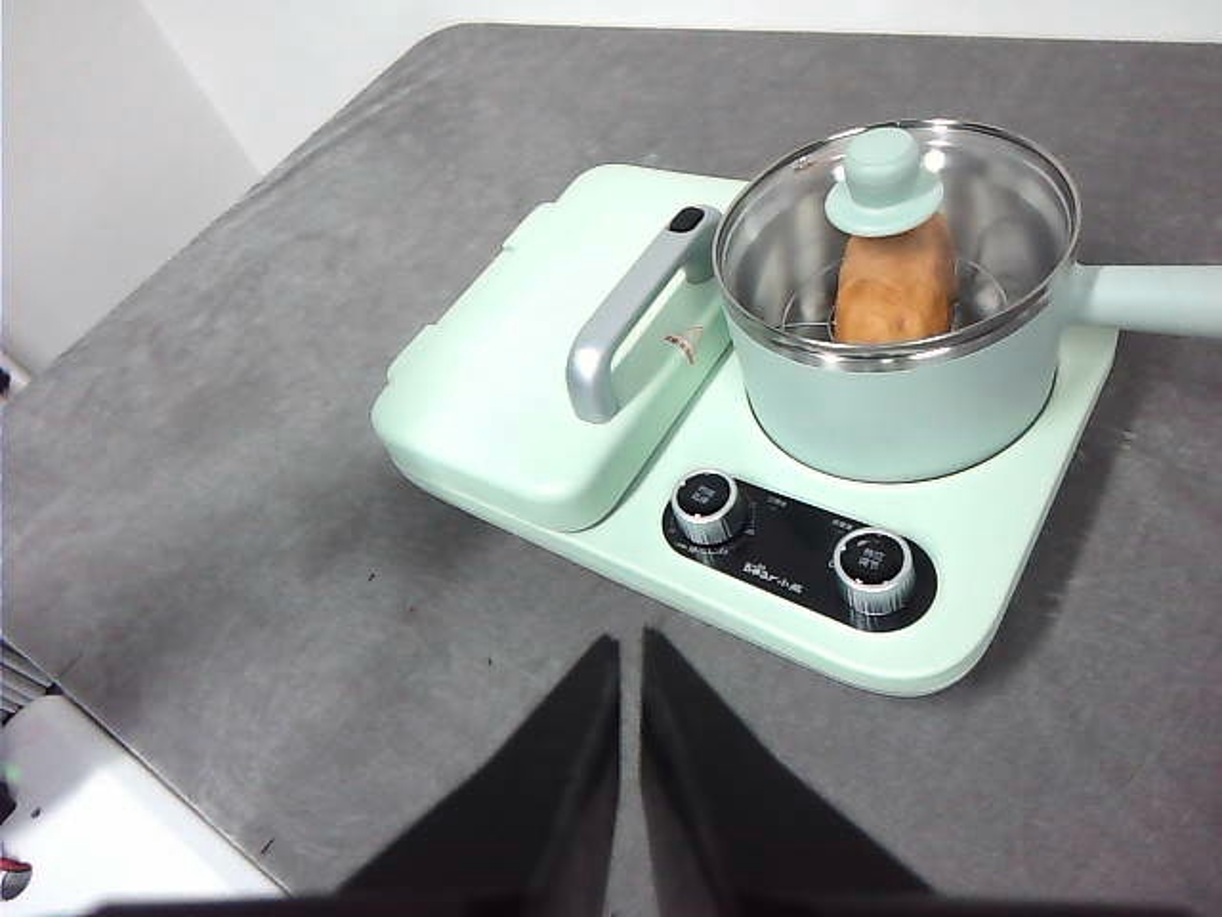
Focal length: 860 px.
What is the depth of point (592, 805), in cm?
9.2
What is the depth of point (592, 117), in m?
0.805
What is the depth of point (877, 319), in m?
0.376
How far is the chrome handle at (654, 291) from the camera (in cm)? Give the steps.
Physical span ≈ 13.3 cm
Opposite edges: (573, 409), (713, 208)
Span in pixels = √((713 - 573)² + (409 - 208)²) = 245 px
Distance from the camera = focal length × physical span / span in pixels = 860 × 13.3 / 245 = 46.7 cm
